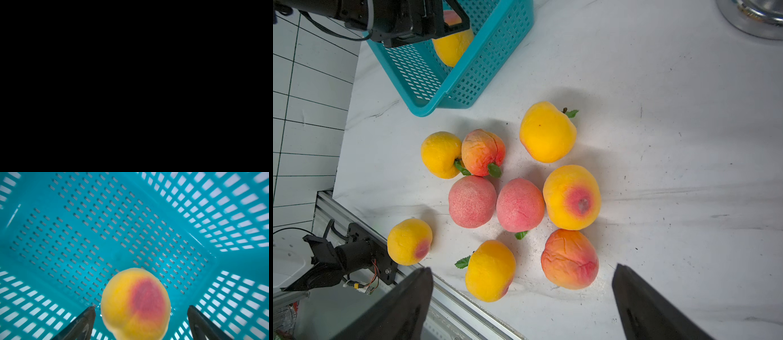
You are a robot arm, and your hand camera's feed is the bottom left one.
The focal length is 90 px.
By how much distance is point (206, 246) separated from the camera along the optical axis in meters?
0.149

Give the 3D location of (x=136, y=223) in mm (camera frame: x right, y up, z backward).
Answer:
(-4, 47, -143)

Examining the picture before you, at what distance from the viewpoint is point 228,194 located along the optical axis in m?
0.090

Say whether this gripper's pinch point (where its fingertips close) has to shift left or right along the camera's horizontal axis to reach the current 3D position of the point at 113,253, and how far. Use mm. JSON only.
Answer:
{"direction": "left", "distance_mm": 39}

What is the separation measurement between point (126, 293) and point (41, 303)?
0.122m

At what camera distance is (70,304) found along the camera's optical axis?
13.8 cm

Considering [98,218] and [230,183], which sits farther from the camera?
[98,218]

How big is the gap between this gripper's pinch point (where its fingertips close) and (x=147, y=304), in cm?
1.7

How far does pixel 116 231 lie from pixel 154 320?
0.116 meters

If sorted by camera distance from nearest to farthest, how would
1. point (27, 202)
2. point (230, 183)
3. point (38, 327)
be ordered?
point (230, 183)
point (38, 327)
point (27, 202)

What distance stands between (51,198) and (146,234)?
139mm

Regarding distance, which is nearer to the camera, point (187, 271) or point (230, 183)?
point (230, 183)

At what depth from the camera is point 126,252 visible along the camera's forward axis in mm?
145

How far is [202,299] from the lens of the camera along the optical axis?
15.0 cm

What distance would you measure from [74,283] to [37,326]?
0.054 m

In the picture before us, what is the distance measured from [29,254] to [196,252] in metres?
0.248

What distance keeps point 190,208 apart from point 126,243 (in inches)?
3.83

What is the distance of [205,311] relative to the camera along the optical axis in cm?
14.2

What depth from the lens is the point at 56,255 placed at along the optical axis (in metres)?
0.138

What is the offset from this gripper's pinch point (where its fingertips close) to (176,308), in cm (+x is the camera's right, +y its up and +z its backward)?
(6.3, -3.2, -6.5)

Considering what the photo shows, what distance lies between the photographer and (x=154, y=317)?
84 millimetres

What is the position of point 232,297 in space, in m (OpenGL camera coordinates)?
(0.123, -0.050, -0.125)

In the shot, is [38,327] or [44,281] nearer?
[38,327]

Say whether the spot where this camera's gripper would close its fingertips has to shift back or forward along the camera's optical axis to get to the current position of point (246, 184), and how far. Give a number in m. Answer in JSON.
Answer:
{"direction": "back", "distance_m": 0.017}

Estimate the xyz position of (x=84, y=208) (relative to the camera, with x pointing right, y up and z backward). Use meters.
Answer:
(-0.078, 0.065, -0.134)

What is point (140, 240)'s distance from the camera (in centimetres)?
14.5

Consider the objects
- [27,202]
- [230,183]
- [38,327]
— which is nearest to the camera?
[230,183]
